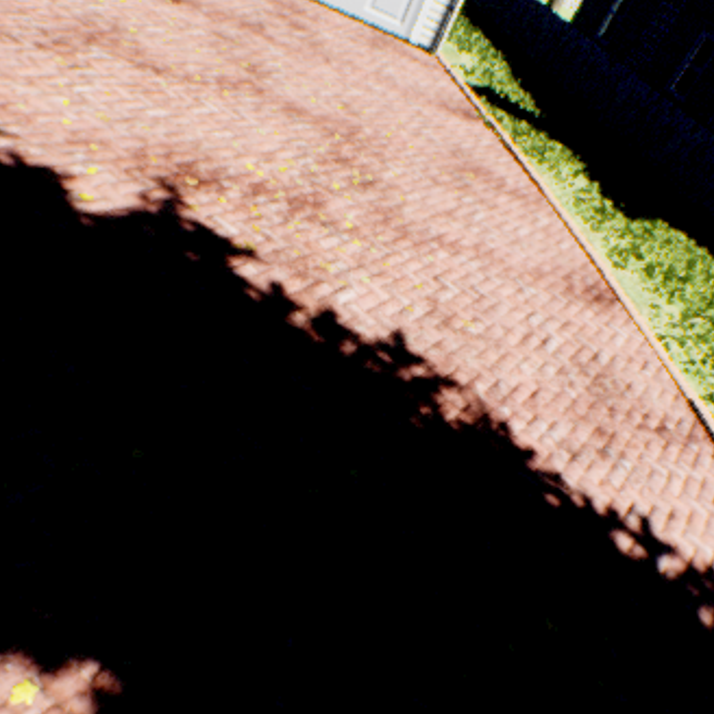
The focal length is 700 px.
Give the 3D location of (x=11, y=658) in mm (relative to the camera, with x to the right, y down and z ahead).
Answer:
(-1685, 1483, 3226)

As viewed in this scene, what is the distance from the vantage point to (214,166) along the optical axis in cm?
760

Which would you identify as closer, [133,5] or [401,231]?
[401,231]

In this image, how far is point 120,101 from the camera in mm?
7835

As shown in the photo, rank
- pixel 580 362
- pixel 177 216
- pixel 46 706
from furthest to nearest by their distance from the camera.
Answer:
1. pixel 580 362
2. pixel 177 216
3. pixel 46 706

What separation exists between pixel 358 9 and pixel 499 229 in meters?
8.20

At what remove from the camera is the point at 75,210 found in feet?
19.6

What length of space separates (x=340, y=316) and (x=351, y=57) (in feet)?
27.4

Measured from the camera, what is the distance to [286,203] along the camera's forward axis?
301 inches

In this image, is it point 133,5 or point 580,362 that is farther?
point 133,5

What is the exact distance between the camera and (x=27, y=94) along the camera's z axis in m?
7.09

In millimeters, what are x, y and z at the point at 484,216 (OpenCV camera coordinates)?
(1738, -1837, 9818)

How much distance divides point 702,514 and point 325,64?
924cm

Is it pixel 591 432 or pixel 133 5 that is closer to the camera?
pixel 591 432

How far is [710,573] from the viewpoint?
6000 millimetres

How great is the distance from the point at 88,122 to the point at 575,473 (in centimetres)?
578

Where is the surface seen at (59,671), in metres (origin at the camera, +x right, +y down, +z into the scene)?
(-1.47, 1.57, 3.27)

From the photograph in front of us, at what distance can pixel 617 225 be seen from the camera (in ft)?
39.3

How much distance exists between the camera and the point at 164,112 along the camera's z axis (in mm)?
8084

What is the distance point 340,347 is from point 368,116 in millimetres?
5975

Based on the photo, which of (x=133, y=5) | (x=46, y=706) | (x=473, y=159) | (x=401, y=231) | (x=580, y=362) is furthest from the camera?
(x=473, y=159)

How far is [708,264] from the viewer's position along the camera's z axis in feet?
39.2

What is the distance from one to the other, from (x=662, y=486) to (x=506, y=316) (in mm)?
2422
